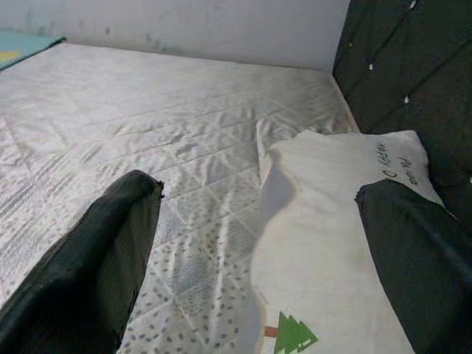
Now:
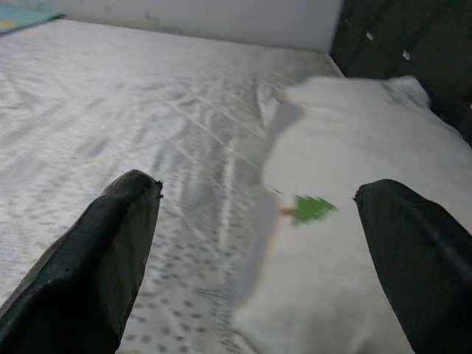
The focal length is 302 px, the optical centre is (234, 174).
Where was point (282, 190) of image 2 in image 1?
[268, 298]
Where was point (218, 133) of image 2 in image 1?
[214, 187]
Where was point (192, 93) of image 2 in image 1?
[190, 134]
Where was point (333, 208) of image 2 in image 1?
[315, 338]
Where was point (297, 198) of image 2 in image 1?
[281, 314]
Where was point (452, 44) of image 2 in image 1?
[451, 107]
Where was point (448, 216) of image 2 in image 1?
on the gripper
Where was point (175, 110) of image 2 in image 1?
[172, 159]
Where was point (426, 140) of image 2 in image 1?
hidden
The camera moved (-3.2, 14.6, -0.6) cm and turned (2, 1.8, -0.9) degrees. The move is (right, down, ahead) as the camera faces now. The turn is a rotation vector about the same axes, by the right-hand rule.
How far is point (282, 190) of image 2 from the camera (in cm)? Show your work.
Match in image 1: (268, 298)
Lens distortion: small
With the camera's turn undone = (268, 298) rotated by (-2, -1.8, 0.9) degrees = (257, 311)
Parallax in y = 311 - 190 = 121 px
Pixels from centre = 311 - 174 = 137 px
Depth = (focal length * move down - pixels from centre * move ahead) / parallax = (302 * 14.6 - 137 * (-0.6)) / 121 = (4409.2 - (-82.2)) / 121 = 4491.4 / 121 = 37.1 cm
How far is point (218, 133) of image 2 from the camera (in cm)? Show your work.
Match in image 1: (214, 187)
Lens distortion: small
With the camera's turn undone = (214, 187) rotated by (-2, -1.8, 0.9) degrees = (204, 197)
Parallax in y = 197 - 133 = 64 px
Pixels from centre = 197 - 174 = 23 px
Depth = (focal length * move down - pixels from centre * move ahead) / parallax = (302 * 14.6 - 23 * (-0.6)) / 64 = (4409.2 - (-13.8)) / 64 = 4423 / 64 = 69.1 cm
